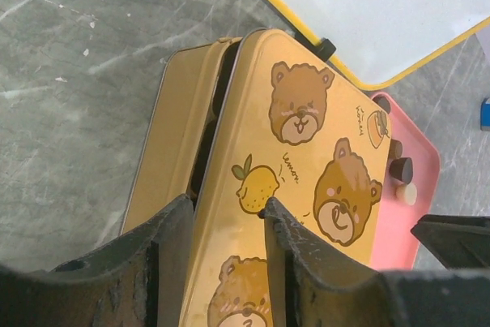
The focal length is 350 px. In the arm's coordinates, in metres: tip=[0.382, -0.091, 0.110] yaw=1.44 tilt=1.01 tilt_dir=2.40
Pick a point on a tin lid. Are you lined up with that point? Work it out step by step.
Tin lid: at (301, 145)
Spot straight below the gripper: (155, 181)
Offset right in the picture: about 0.083 m
Offset up in the picture: about 0.018 m
Picture right, in the arm's axes = (cos(yaw), sin(yaw)) = (cos(1.44), sin(1.44)) = (0.130, 0.991)
Picture up, in the arm's axes = (-sin(yaw), cos(yaw)) = (-0.991, 0.130)
Move = offset right * picture right + offset up * picture up = 0.083 * (0.130, 0.991) + 0.018 * (-0.991, 0.130) = (-0.007, 0.085) m
Target = tip + move = (0.382, -0.091) + (-0.007, 0.085) = (0.375, -0.006) m
Length of the move = sqrt((-0.007)^2 + 0.085^2) = 0.085 m
Lined up (within 0.02 m)? 0.085 >= 0.02, so no
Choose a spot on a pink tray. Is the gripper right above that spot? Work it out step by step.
Pink tray: at (394, 253)
Spot straight below the gripper: (155, 181)
Offset right in the picture: about 0.346 m
Offset up in the picture: about -0.138 m
Picture right, in the arm's axes = (cos(yaw), sin(yaw)) = (cos(1.44), sin(1.44)) = (0.130, 0.991)
Picture up, in the arm's axes = (-sin(yaw), cos(yaw)) = (-0.991, 0.130)
Move = offset right * picture right + offset up * picture up = 0.346 * (0.130, 0.991) + (-0.138) * (-0.991, 0.130) = (0.182, 0.325) m
Target = tip + move = (0.382, -0.091) + (0.182, 0.325) = (0.564, 0.234) m
Length of the move = sqrt(0.182^2 + 0.325^2) = 0.372 m
Lined up (within 0.02 m)? 0.372 >= 0.02, so no
